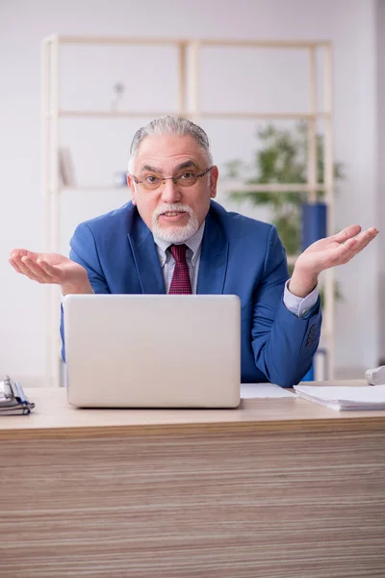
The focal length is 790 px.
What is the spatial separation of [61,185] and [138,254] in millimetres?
2977

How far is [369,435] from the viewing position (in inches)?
58.6

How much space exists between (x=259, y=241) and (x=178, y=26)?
445cm

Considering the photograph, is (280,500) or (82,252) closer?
(280,500)

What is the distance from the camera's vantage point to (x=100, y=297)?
1.53 m

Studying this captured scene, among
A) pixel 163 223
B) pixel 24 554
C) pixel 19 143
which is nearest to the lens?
pixel 24 554

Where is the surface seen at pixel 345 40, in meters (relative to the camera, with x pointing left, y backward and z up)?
(-1.25, -6.48, 2.03)

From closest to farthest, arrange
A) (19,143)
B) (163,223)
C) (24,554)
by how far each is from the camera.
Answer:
1. (24,554)
2. (163,223)
3. (19,143)

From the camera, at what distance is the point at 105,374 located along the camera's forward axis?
1.54 meters

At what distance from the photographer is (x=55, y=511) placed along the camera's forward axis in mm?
1396

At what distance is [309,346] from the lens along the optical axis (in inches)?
79.7

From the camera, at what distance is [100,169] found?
618 centimetres

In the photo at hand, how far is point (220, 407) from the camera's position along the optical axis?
61.5 inches

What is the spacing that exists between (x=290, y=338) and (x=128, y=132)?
450cm

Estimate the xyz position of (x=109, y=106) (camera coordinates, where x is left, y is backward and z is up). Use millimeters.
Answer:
(657, -6238, 1438)

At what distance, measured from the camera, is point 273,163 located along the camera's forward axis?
19.9ft

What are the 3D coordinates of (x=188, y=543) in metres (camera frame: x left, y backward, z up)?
(0.01, -1.42, -0.46)

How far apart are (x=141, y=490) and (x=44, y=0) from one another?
5.55 m

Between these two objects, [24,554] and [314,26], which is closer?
[24,554]

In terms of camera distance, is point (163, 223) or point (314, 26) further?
point (314, 26)

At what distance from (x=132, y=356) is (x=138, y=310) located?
90mm

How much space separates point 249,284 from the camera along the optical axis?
2.28 m

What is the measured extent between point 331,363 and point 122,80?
276cm
